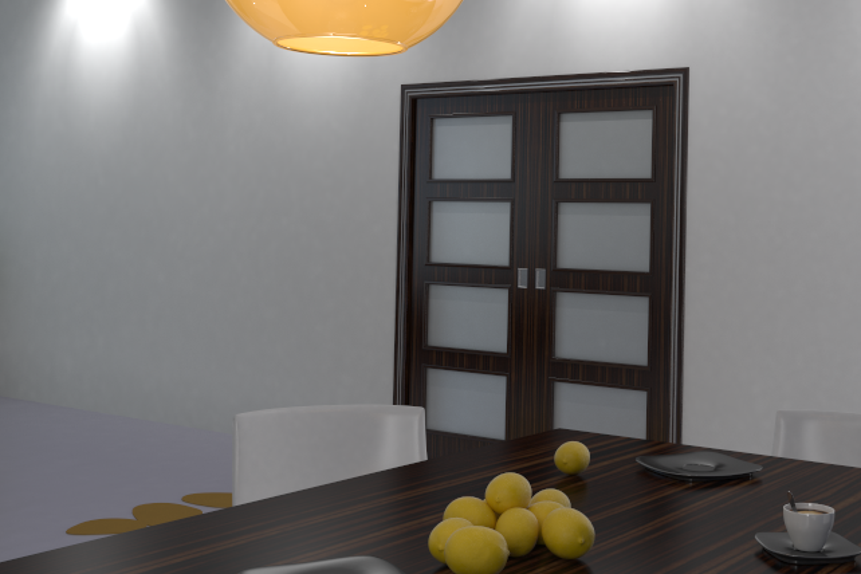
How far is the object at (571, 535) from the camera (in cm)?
185.1
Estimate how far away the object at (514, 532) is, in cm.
186.2
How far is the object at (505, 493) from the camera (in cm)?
192.6
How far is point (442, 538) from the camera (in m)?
1.772
